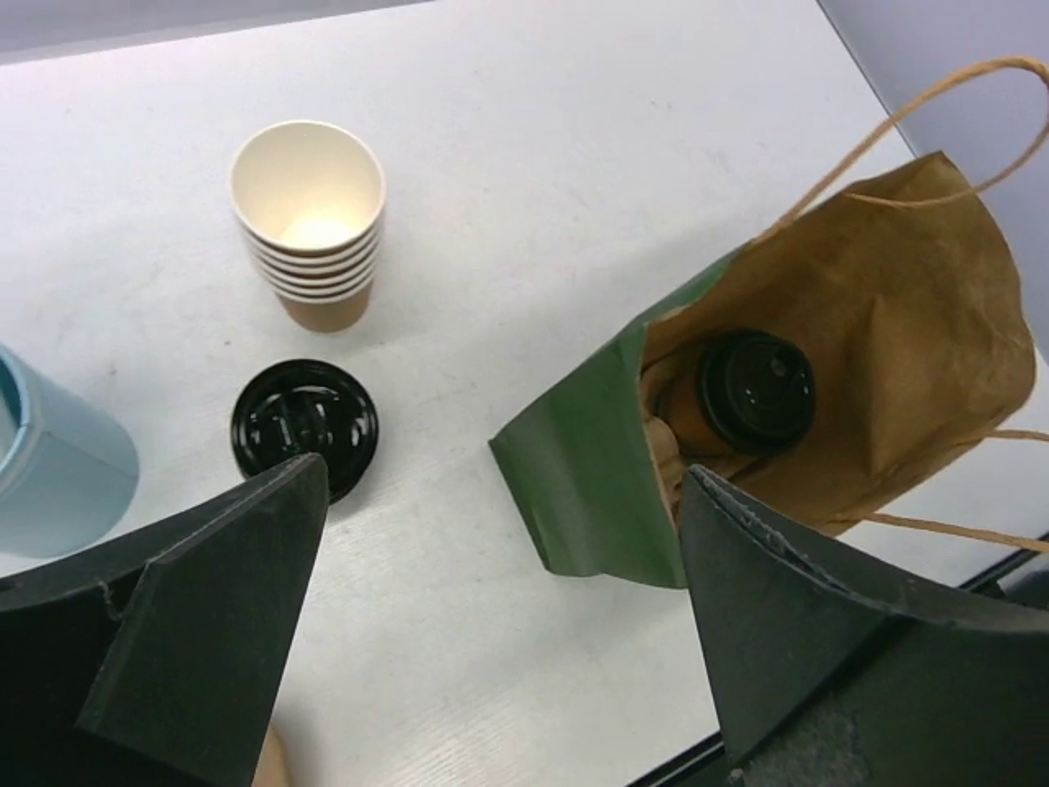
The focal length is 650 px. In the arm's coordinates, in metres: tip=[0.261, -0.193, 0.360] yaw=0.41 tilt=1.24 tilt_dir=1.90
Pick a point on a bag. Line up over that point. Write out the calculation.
Bag: pixel (890, 282)
Where the gripper would land: (414, 580)
Error right in the image ≈ 0.259 m
Error up in the image ≈ 0.164 m
Image right, in the arm's axes = (cos(yaw), sin(yaw)) = (cos(0.41), sin(0.41)) = (0.917, 0.399)
Image up, in the arm's axes = (-sin(yaw), cos(yaw)) = (-0.399, 0.917)
Move = error right * image right + error up * image up = 0.259 * (0.917, 0.399) + 0.164 * (-0.399, 0.917) = (0.172, 0.254) m
Goal = tip + move = (0.261, -0.193) + (0.172, 0.254) = (0.433, 0.061) m
Distance to move = sqrt(0.172^2 + 0.254^2) = 0.307 m
Lined up before the move (within 0.02 m)? 0.307 >= 0.02, so no
